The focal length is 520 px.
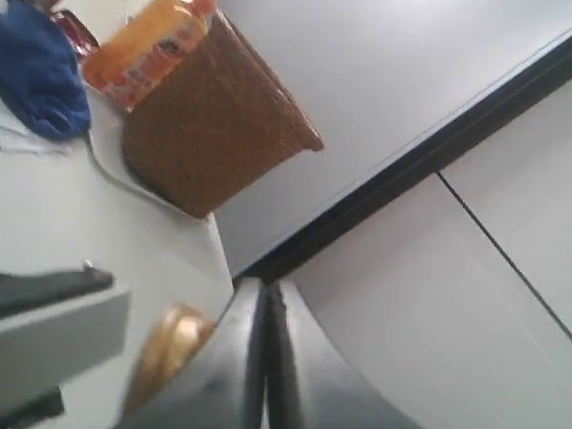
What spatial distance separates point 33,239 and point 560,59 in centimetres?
108.7

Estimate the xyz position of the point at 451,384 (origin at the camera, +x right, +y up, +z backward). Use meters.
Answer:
(0.316, -0.324, -1.032)

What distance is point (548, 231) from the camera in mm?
1055

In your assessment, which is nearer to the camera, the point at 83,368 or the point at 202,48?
the point at 83,368

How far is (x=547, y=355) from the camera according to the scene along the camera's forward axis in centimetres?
96.8

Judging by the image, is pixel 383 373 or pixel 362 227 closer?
pixel 383 373

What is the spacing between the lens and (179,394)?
73mm

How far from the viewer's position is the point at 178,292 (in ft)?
2.171

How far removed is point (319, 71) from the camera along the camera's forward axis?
1437mm

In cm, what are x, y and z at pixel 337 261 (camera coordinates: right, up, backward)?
(12.8, -11.7, -130.4)

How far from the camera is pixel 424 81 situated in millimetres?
1231

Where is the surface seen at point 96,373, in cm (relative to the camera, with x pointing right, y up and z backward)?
(-16.3, -13.6, -45.1)

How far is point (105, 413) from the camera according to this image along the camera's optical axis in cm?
43.5

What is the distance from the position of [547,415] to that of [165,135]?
0.788 m

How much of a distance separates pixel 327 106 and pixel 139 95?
64.8 cm

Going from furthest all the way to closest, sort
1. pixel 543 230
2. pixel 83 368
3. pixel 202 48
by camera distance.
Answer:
1. pixel 543 230
2. pixel 202 48
3. pixel 83 368

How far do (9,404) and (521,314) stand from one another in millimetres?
1034

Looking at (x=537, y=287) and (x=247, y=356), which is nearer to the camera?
(x=247, y=356)

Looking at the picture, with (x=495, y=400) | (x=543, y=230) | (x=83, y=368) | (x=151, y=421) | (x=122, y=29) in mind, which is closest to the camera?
(x=151, y=421)

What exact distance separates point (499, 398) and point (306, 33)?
1091mm

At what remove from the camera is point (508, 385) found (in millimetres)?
979

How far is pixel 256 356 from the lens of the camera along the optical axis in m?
0.088

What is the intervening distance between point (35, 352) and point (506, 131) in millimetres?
1212
